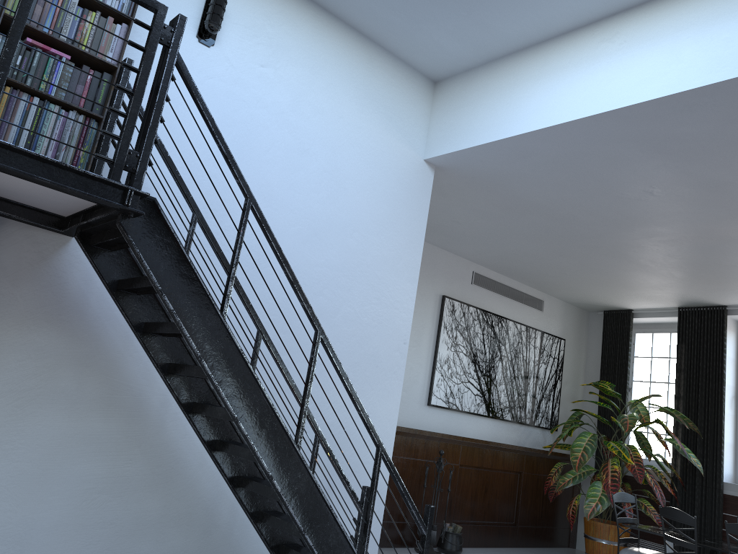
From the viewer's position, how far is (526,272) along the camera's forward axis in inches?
314

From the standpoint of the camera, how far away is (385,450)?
3480 millimetres

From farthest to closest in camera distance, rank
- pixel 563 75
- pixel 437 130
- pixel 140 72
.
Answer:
1. pixel 437 130
2. pixel 563 75
3. pixel 140 72

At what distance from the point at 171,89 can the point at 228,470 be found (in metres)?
2.20

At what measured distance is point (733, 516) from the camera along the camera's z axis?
23.9ft

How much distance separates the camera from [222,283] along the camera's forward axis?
12.7ft

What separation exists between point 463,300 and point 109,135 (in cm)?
572

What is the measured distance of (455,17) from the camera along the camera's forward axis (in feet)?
14.5

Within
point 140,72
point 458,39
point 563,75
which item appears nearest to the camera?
point 140,72

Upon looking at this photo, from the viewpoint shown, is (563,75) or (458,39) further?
(458,39)

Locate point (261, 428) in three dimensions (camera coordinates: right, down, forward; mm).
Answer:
(-504, 835, 3008)

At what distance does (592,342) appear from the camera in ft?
31.0

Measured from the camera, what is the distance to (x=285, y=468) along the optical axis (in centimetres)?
307

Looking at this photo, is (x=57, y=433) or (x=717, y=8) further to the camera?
(x=717, y=8)

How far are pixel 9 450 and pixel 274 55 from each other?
2.79m

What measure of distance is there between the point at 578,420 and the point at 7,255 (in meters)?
6.84

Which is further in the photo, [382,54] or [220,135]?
[382,54]

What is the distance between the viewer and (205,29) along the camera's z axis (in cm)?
393

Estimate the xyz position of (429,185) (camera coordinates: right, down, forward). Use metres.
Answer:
(0.49, -0.53, 5.15)

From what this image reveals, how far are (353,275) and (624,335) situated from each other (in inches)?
229

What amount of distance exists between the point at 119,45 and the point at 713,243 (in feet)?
17.2

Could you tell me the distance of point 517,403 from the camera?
8229mm

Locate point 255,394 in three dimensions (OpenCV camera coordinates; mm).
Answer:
(-533, 670, 2999)
